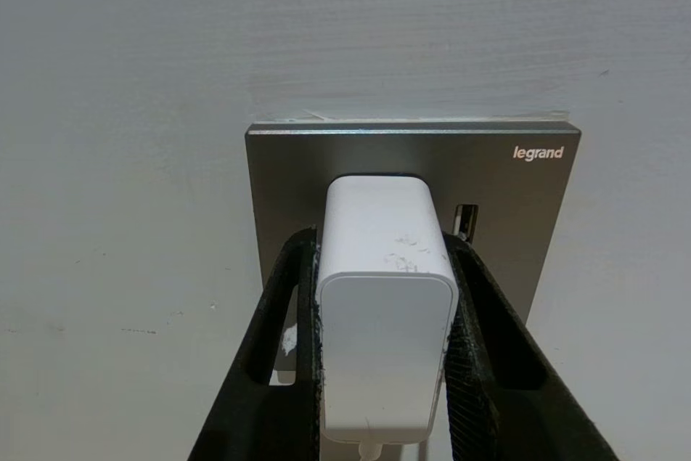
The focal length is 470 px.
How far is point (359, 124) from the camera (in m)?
0.135
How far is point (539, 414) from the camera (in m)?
0.076
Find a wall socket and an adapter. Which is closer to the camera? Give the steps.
Wall socket: at (509, 193), depth: about 13.9 cm
Adapter: at (386, 303), depth: about 9.8 cm
Comparison: 9.8 < 13.9
Closer to the camera: adapter
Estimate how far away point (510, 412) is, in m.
0.077
